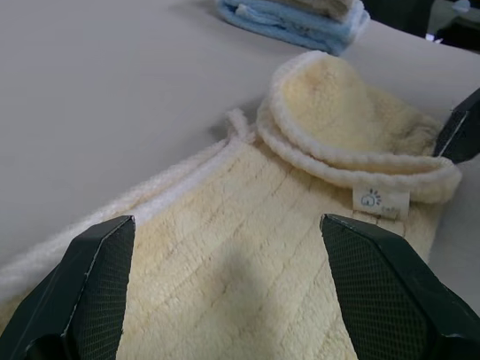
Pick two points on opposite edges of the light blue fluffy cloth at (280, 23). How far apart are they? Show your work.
Physical size ≈ 15.7 cm
Endpoints: (227, 20), (363, 29)
Size in pixels = sqrt((363 - 227)^2 + (29 - 20)^2) = 136 px
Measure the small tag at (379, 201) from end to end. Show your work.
Physical size ≈ 2.5 cm
Endpoints: (353, 198), (408, 206)
Size in pixels = sqrt((408 - 353)^2 + (206 - 198)^2) = 56 px
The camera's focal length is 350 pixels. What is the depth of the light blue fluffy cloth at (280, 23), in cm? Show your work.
Depth = focal length * physical size / size in pixels = 350 * 15.7 / 136 = 40.4 cm
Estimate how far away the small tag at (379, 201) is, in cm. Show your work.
Depth = focal length * physical size / size in pixels = 350 * 2.5 / 56 = 15.6 cm
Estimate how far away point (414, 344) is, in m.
0.061
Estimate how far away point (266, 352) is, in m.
0.111
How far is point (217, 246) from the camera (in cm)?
13.9
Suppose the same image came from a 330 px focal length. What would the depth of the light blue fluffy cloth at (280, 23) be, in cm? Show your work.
Depth = focal length * physical size / size in pixels = 330 * 15.7 / 136 = 38.1 cm
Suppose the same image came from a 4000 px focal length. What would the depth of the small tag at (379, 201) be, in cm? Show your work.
Depth = focal length * physical size / size in pixels = 4000 * 2.5 / 56 = 178.6 cm
